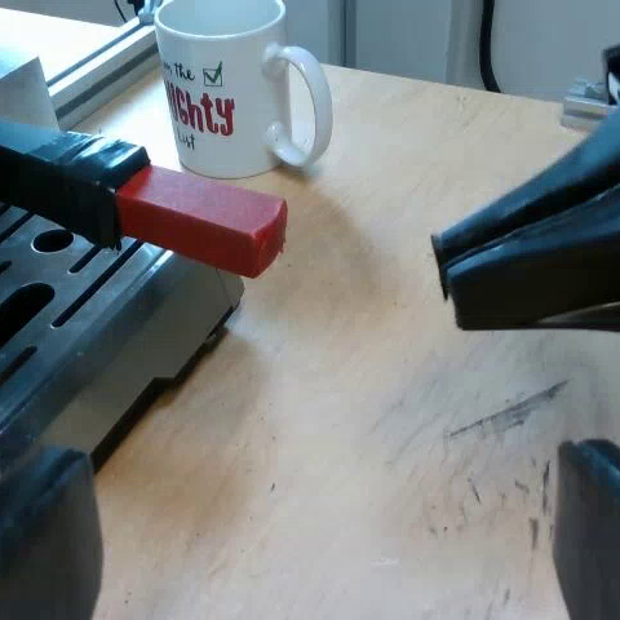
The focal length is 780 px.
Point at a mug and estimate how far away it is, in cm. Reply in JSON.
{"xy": [225, 91], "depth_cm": 47.4}
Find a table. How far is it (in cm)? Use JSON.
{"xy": [402, 389], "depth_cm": 37.2}
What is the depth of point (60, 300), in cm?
33.9
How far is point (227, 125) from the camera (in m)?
0.490
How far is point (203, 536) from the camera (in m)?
0.316
